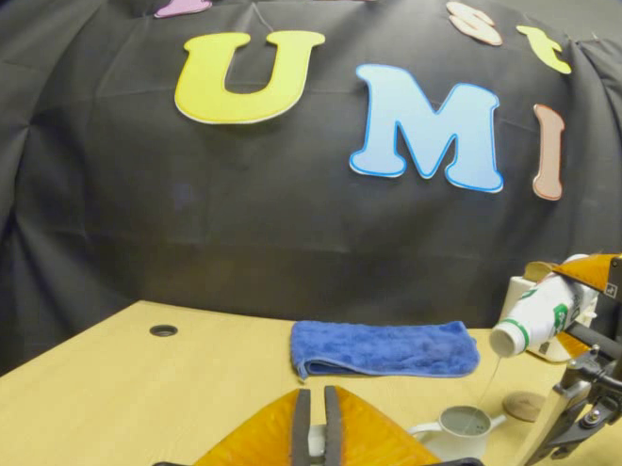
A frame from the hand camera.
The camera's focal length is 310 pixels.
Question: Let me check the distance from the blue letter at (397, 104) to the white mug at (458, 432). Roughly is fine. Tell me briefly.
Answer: I'd say 73 cm.

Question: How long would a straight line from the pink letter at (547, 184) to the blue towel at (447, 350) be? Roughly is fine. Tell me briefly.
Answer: Straight line: 62 cm.

